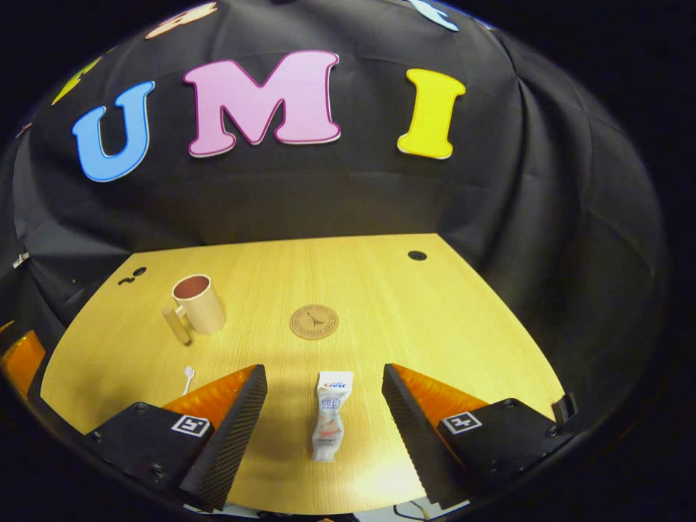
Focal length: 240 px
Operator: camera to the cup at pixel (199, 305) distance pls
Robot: 0.319 m.
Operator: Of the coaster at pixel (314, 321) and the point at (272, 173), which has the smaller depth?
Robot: The coaster at pixel (314, 321).
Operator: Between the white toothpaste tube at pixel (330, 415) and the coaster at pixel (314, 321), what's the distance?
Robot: 0.210 m.
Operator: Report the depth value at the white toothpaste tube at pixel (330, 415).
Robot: 0.231 m.
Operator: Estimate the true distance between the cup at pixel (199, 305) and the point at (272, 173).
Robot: 0.392 m.
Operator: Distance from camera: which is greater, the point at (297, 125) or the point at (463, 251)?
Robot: The point at (463, 251).
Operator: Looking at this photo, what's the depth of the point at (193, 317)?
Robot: 0.323 m.
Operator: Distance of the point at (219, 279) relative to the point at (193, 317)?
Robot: 0.208 m.
